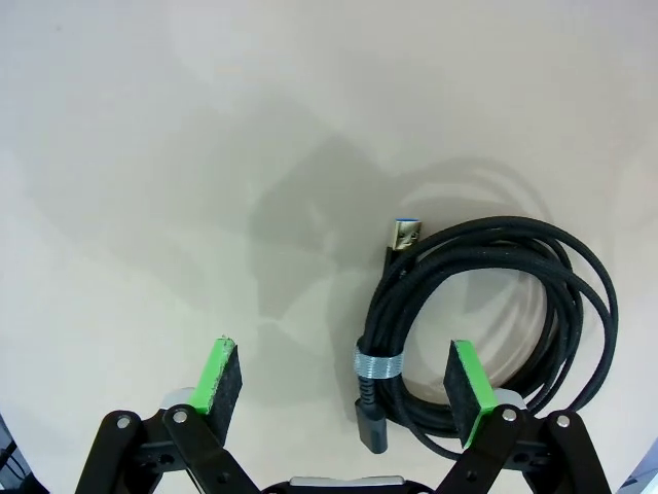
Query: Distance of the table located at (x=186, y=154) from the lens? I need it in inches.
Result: Roughly 5.7 inches.
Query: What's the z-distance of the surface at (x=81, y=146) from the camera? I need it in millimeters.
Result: That's 141 millimeters.
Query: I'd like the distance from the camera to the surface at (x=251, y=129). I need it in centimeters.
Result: 14.1 centimeters.
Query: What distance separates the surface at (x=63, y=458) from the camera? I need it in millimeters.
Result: Looks like 215 millimeters.
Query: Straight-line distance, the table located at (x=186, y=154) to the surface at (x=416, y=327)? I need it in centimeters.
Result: Around 13.0 centimeters, point to point.
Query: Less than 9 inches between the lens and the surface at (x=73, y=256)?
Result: yep
